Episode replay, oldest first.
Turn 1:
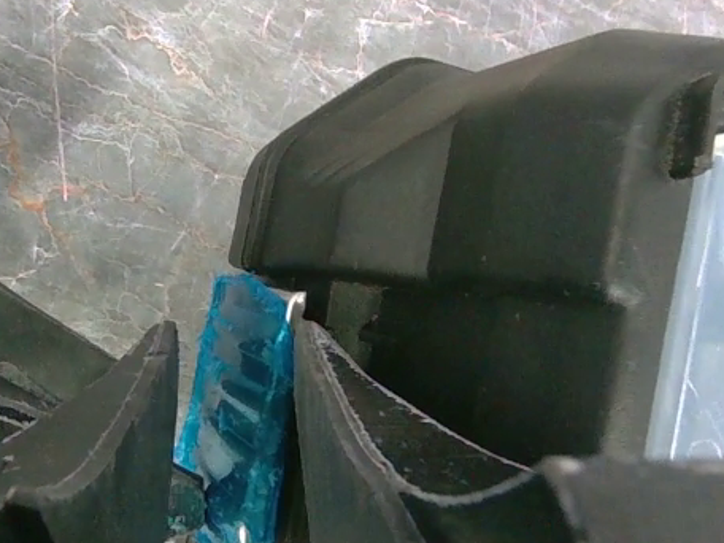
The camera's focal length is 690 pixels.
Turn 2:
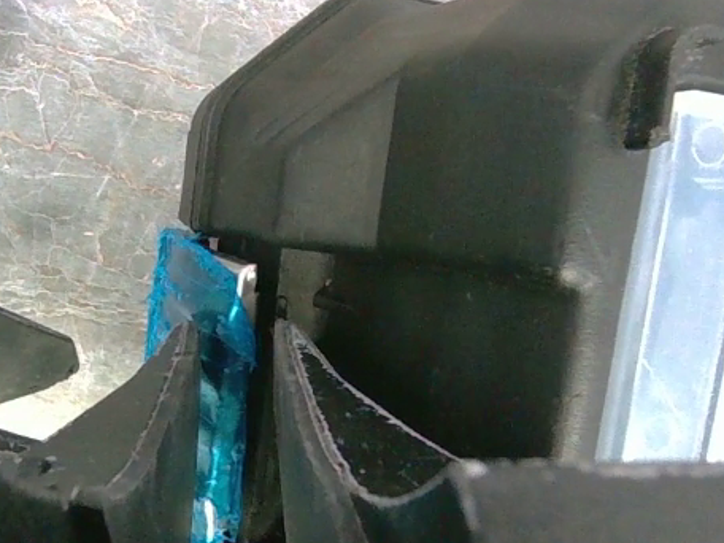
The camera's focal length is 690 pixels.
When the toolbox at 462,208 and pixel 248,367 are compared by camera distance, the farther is pixel 248,367.
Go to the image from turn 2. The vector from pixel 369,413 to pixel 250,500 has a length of 69 millimeters.
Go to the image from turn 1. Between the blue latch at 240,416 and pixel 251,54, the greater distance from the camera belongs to pixel 251,54.
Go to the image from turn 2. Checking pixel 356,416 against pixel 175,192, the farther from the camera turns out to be pixel 175,192.
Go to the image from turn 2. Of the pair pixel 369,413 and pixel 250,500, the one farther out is pixel 250,500.
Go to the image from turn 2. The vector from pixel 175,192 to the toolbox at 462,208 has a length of 188 millimeters.
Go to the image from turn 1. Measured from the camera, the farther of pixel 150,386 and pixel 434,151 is pixel 434,151.
